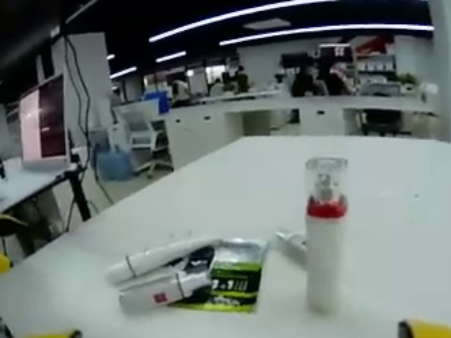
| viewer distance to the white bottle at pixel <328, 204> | 0.25 metres |
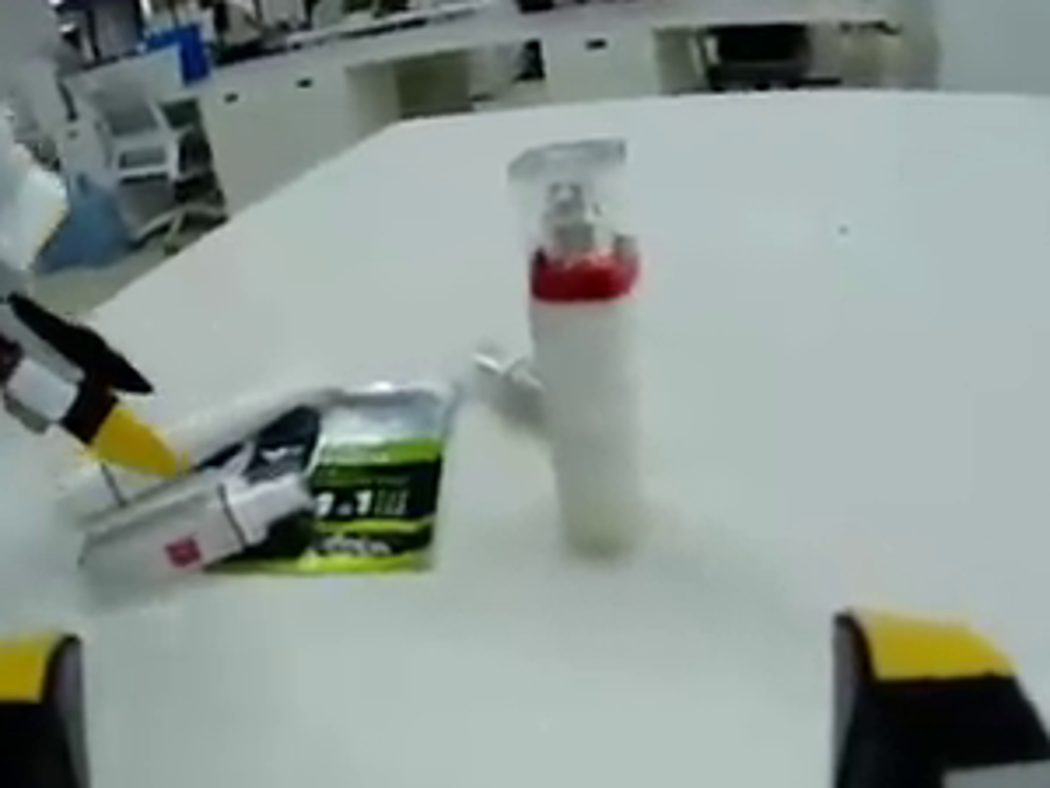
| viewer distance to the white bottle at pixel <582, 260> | 0.25 metres |
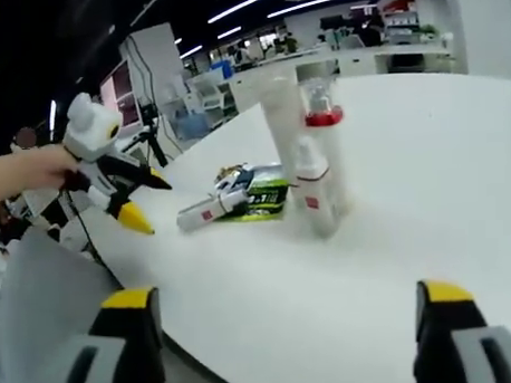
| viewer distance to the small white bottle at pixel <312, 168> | 0.22 metres |
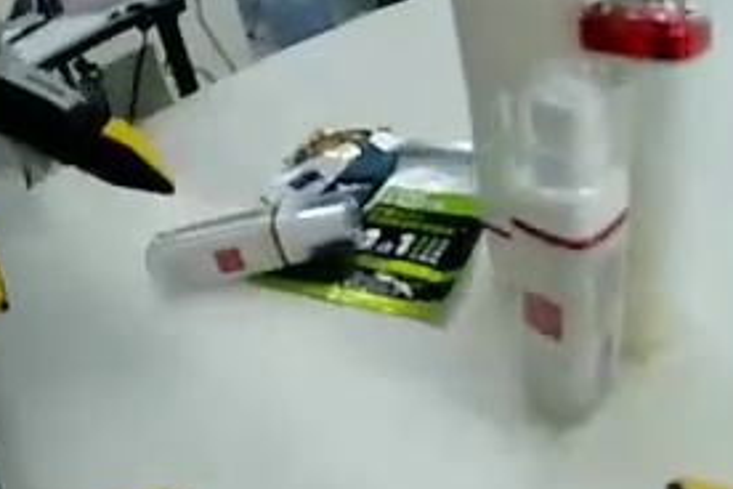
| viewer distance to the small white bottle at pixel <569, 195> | 0.14 metres |
